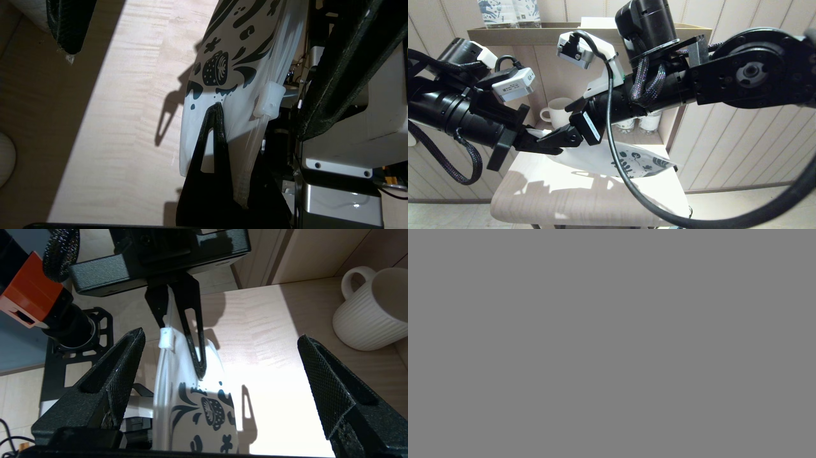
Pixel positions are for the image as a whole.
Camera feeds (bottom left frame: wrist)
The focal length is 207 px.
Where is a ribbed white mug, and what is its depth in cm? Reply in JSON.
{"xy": [373, 314], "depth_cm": 27.4}
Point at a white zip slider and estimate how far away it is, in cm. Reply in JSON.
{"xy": [166, 338], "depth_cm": 12.4}
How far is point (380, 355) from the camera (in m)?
0.334
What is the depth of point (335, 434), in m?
0.082
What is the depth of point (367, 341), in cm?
30.8
